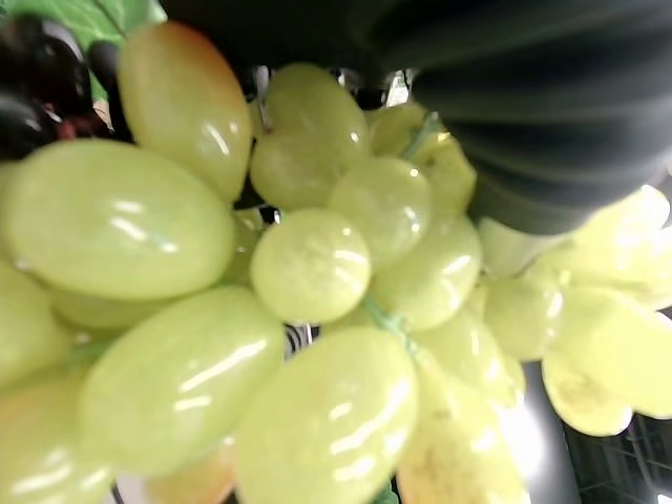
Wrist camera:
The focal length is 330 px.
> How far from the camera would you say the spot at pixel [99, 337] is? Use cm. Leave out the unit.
6.5
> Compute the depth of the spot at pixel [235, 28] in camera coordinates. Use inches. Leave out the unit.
2.7
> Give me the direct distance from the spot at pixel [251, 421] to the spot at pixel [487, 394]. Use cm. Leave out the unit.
5.7
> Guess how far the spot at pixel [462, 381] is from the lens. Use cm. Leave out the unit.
7.9
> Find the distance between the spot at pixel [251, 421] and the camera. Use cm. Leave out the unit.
6.3
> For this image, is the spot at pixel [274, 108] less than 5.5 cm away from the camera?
nope
